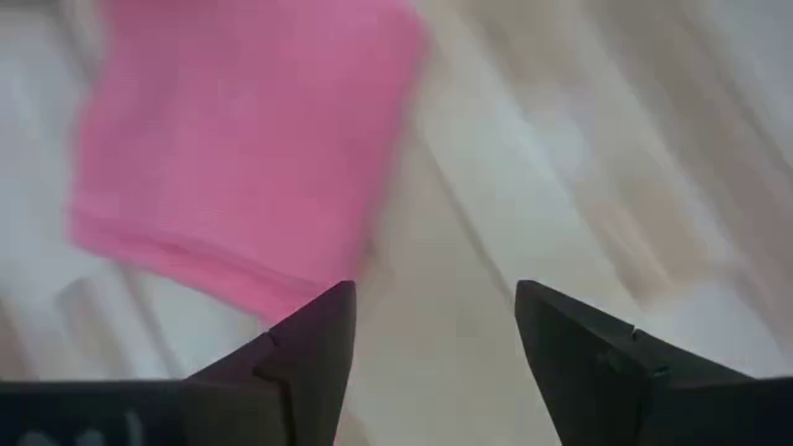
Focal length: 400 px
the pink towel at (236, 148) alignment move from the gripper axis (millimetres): left by 93 / up by 21
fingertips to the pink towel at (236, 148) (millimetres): 144
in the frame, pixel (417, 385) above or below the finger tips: below
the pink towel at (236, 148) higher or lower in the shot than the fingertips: higher
